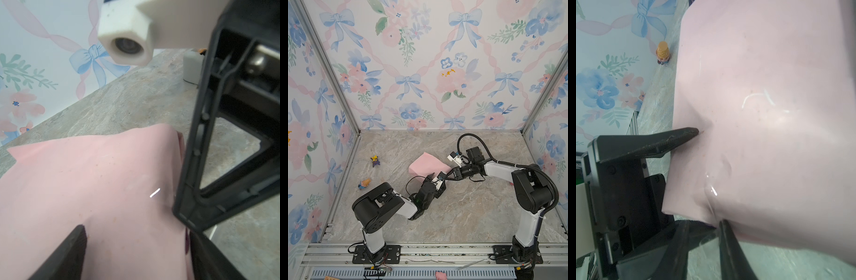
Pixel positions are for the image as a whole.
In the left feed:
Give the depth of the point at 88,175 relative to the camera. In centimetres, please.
Roughly 13.0cm.
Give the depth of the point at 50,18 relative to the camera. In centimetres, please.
Roughly 37.3cm.
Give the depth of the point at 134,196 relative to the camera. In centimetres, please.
Roughly 10.4cm.
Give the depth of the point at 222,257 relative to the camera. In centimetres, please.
Roughly 6.7cm.
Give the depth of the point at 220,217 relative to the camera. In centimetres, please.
Roughly 6.7cm.
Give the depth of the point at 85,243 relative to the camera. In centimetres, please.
Roughly 9.2cm.
